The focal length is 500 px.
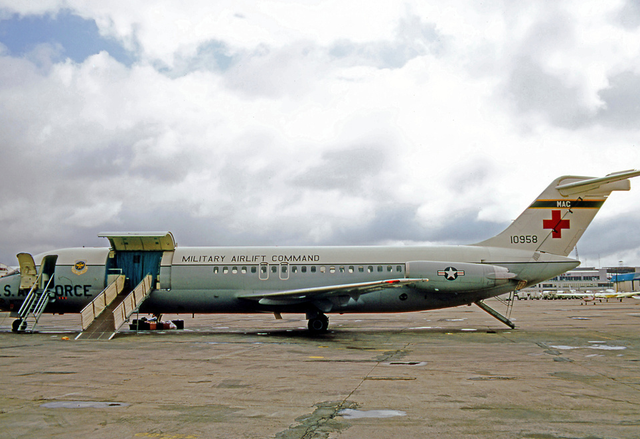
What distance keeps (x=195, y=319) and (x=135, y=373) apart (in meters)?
25.0

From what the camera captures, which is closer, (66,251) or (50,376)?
(50,376)

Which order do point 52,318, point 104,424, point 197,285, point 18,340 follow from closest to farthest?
point 104,424, point 18,340, point 197,285, point 52,318

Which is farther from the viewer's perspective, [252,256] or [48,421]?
[252,256]

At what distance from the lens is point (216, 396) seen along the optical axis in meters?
8.39

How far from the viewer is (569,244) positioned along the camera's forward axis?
22.7 m

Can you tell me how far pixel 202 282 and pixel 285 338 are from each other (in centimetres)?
504

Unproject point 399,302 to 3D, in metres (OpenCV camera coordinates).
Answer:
(3.47, 3.65, 21.75)

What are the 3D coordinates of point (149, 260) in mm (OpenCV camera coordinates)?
(-7982, 1898, 23041)

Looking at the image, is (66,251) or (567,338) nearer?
(567,338)

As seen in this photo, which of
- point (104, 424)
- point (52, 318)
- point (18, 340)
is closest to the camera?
point (104, 424)

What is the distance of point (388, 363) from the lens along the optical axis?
12.7 metres

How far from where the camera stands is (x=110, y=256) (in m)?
23.0

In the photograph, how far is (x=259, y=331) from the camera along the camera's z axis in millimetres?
23539

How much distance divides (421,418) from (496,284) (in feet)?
52.6

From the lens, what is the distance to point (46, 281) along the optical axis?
2297 centimetres

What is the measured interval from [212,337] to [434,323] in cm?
1393

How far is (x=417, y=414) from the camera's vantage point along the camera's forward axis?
23.0 ft

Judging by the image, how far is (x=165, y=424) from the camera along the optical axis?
647cm

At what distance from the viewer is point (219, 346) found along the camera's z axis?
1670 centimetres

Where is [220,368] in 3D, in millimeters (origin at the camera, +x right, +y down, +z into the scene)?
(-2369, 3552, 11776)

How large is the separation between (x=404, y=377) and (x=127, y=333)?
15.4 m

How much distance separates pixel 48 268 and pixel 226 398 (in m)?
18.8
